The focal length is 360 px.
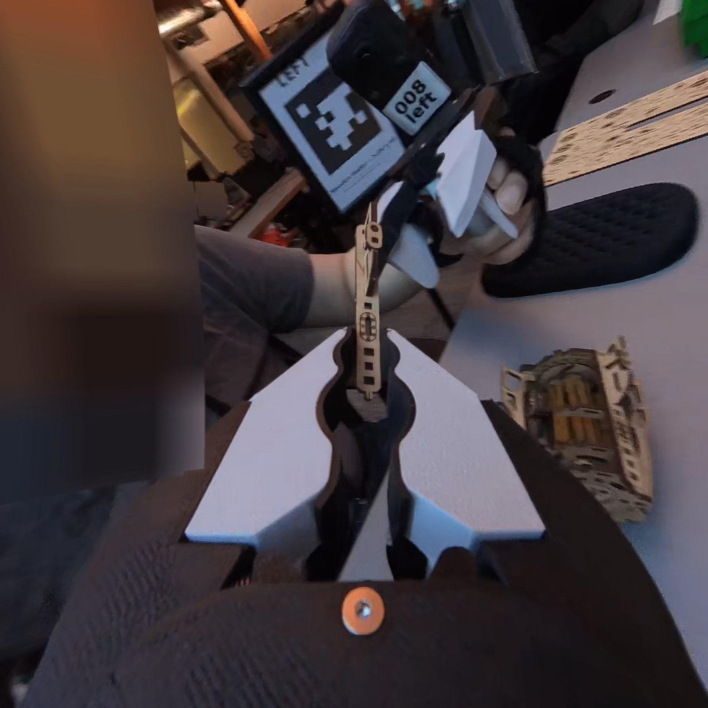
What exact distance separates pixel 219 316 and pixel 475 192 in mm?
311

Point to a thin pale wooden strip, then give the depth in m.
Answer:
(367, 327), 0.142 m

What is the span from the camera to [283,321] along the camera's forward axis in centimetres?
47.6

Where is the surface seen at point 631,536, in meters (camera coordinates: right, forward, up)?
(0.149, 0.184, -0.097)

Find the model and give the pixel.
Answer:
(581, 433)

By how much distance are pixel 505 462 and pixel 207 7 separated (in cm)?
692.0

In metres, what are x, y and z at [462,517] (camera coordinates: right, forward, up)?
(0.020, 0.065, -0.030)

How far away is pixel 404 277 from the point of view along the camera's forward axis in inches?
15.85

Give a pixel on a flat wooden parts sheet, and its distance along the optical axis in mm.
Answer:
(636, 119), 456 mm

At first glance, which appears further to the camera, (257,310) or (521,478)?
(257,310)

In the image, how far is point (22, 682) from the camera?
249 millimetres

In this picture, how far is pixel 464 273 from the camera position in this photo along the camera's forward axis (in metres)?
1.820

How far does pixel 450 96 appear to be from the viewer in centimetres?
24.7

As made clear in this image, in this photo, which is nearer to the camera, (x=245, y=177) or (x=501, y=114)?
(x=501, y=114)

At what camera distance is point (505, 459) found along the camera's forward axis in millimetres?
76

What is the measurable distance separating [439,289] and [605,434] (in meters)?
1.737

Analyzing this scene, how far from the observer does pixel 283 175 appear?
3568 millimetres

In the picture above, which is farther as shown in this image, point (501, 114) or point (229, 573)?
point (501, 114)

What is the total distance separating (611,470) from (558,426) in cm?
3.8

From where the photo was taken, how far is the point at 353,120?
0.755 meters
